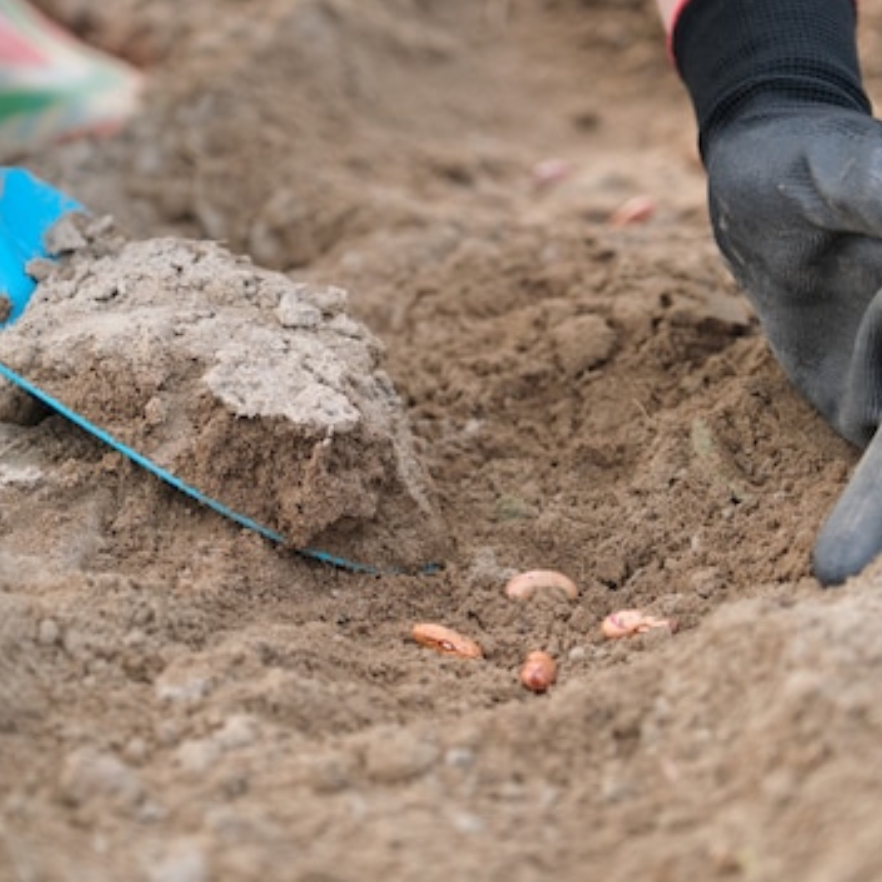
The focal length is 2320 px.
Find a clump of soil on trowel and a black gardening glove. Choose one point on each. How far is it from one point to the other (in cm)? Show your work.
Clump of soil on trowel: at (231, 387), depth ≈ 62.8 cm
Black gardening glove: at (863, 271), depth ≈ 62.2 cm
Offset across the image ≈ 17.3 cm
Depth offset = 62.8 - 62.2 = 0.6 cm
Straight-line distance = sqrt(offset across the image^2 + depth offset^2) = sqrt(17.3^2 + 0.6^2) = 17.3 cm
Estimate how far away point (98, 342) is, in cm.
64.2
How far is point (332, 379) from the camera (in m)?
0.638
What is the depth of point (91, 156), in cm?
85.0
